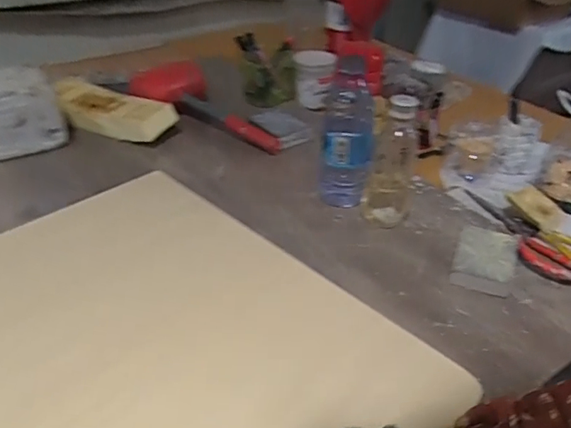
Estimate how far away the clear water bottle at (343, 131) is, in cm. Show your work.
Edge pixels: (351, 55), (344, 207)
True span ≈ 20.6 cm
Apparent span = sqrt((351 - 344)^2 + (207 - 55)^2) = 152 px
Focal length ≈ 460 px
Distance = focal length * true span / apparent span = 460 * 20.6 / 152 = 62.3 cm
